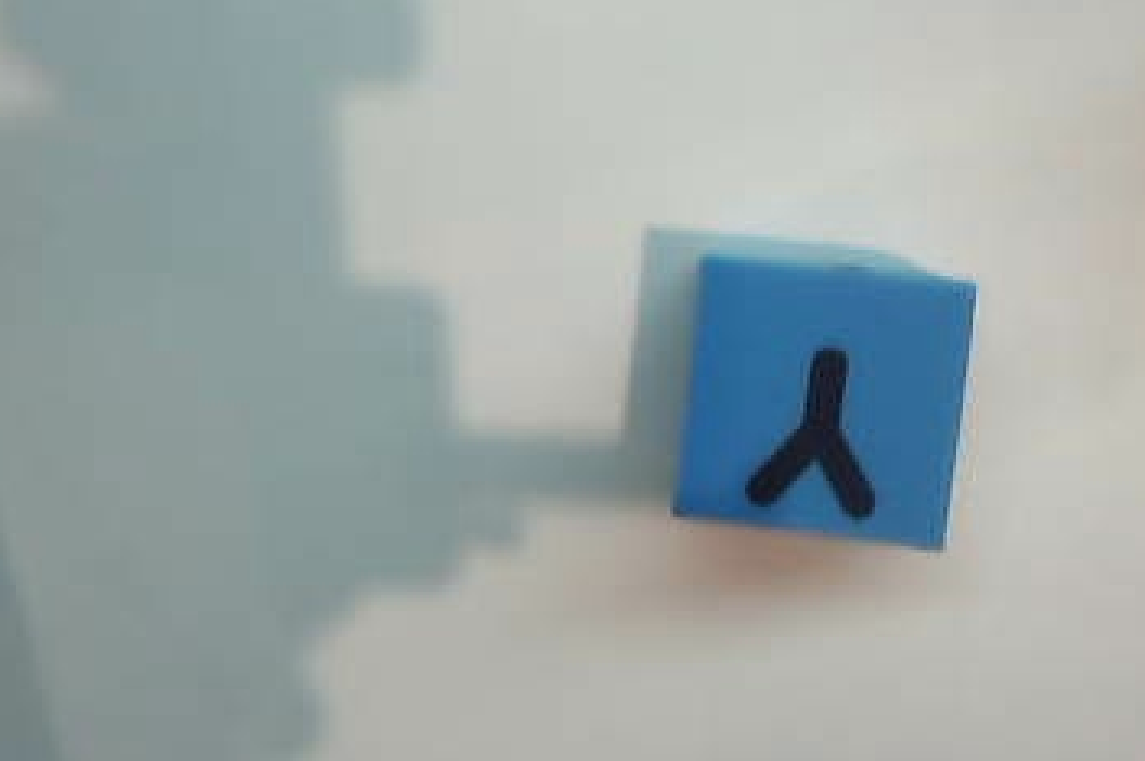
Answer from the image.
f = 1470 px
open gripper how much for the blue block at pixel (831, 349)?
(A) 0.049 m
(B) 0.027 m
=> A
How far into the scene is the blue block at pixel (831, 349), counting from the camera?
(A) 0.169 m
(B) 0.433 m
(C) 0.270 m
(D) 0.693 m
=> C
